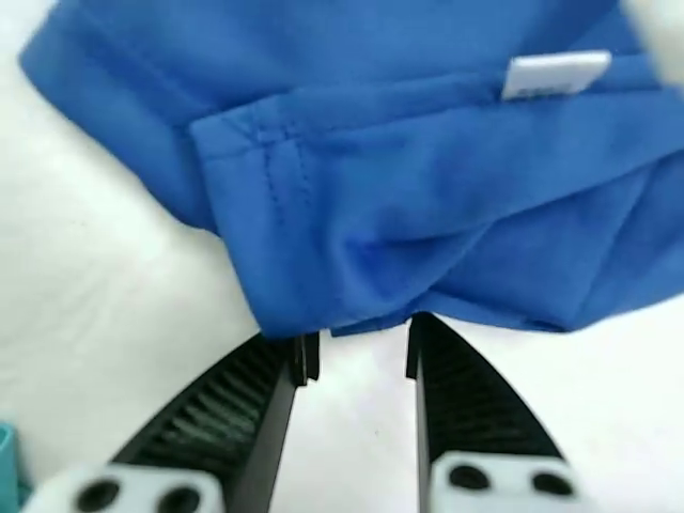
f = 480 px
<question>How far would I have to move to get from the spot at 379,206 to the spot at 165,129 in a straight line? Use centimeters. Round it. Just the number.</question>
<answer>5</answer>
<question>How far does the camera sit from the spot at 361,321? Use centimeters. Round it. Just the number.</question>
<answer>14</answer>
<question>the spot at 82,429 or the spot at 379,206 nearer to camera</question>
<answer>spot at 379,206</answer>
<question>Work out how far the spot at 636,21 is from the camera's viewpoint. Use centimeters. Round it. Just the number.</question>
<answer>11</answer>
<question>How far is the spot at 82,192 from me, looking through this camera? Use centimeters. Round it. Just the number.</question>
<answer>12</answer>
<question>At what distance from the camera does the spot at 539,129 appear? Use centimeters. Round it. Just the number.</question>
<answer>12</answer>
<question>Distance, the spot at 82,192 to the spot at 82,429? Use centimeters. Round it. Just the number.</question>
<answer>8</answer>
